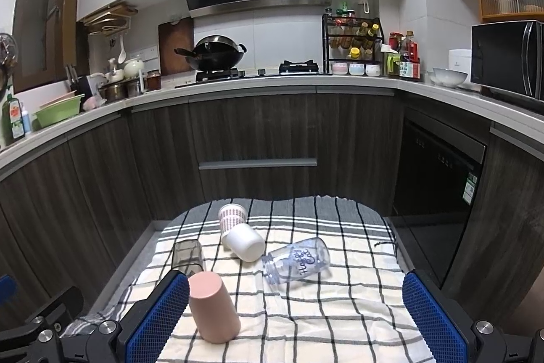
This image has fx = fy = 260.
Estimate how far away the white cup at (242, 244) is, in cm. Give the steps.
Real size ≈ 6.3 cm
Opposite edges: (235, 253), (255, 231)
Size in the image = √((255 − 235)² + (253 − 231)²) = 30 px
Depth = focal length × real size ÷ size in the image = 260 × 6.3 ÷ 30 = 54.6 cm
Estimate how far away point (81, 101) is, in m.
1.045
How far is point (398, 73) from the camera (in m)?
1.120
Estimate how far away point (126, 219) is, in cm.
115.3
